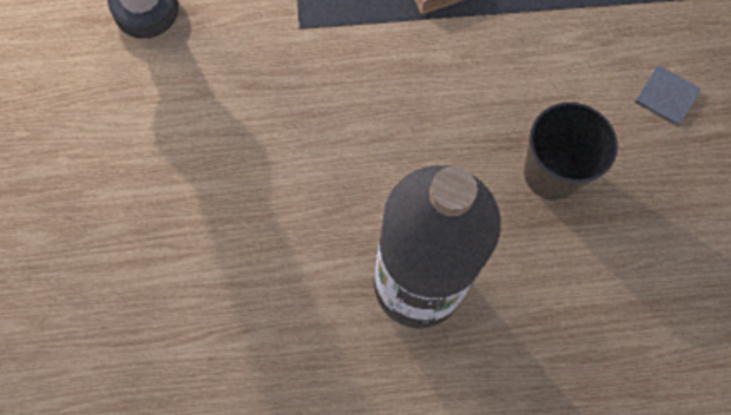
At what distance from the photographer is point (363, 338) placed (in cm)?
84.8

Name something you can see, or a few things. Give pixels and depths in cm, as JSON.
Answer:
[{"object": "tile", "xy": [668, 96], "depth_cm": 92.4}, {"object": "bottle", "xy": [434, 243], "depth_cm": 60.5}, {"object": "cup", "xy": [567, 149], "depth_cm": 89.6}]

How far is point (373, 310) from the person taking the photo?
856 millimetres

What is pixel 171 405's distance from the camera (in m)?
0.825

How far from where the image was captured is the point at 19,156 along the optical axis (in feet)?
2.936

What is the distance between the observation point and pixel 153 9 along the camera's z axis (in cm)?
91.2

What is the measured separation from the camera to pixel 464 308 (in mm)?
859

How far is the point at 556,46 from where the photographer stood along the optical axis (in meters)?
0.947
